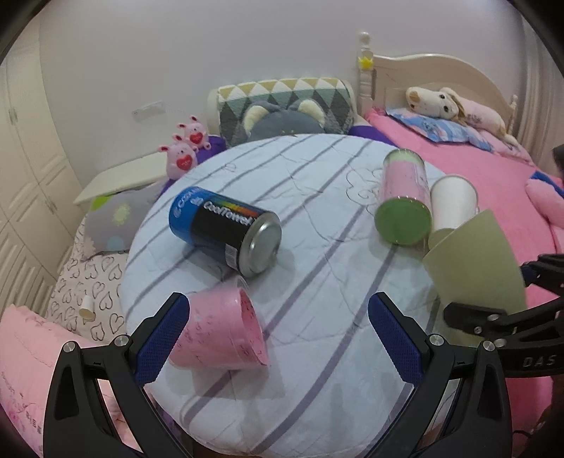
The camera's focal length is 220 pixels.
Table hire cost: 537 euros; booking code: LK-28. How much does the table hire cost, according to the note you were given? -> 537 euros
Figure out whether the white cup near column 453, row 204 or the spot at pixel column 170, row 167 is nearer the camera. -> the white cup near column 453, row 204
How far does the pink cup near column 222, row 331 lie from the point of view of this shot? Roughly is fine. -> 12 cm
So how far away from us is the cushion near column 285, row 122 in this picture? Roughly is fine. -> 83 cm
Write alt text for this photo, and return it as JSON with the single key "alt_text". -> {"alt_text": "Dark robot gripper fingers over a round pale table holding cans and cup-like items, with a pink bed and soft toys behind."}
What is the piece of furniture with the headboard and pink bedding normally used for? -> It's normally used for sleeping on.
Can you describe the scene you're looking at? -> I'm looking at a round, pale table with several cans and cup-like items on it, in what looks like a child's bedroom. Behind it are a bed with pink bedding and soft toys, some cushions, and white cupboards on the left. My dark gripper fingers are visible at the bottom and right of the view.
